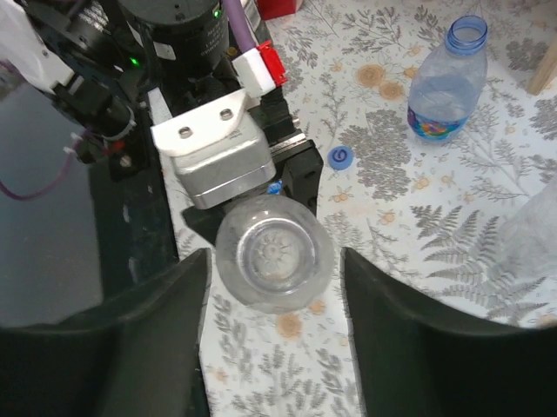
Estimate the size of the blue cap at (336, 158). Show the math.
Real size ≈ 3.2 cm
Edges: (327, 158), (352, 158)
Size in pixels = 352 - 327 = 25 px
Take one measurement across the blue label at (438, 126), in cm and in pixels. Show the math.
Real size ≈ 5.5 cm
Edges: (408, 122), (459, 130)
Size in pixels = √((459 - 408)² + (130 - 122)²) = 52 px
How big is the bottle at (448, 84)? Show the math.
Real size ≈ 13.7 cm
Edges: (419, 137), (484, 21)
Size in pixels = √((484 - 419)² + (137 - 21)²) = 133 px
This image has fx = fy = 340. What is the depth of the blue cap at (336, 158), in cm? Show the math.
Distance = focal length · real size / size in pixels = 340 · 3.2 / 25 = 43.5 cm
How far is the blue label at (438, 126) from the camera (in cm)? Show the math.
Distance = focal length · real size / size in pixels = 340 · 5.5 / 52 = 36.0 cm
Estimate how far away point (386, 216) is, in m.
0.402
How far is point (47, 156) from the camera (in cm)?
61.0
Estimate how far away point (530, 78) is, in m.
0.412
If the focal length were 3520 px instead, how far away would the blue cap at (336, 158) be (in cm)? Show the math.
Distance = focal length · real size / size in pixels = 3520 · 3.2 / 25 = 450.6 cm
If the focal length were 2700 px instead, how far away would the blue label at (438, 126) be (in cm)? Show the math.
Distance = focal length · real size / size in pixels = 2700 · 5.5 / 52 = 285.6 cm
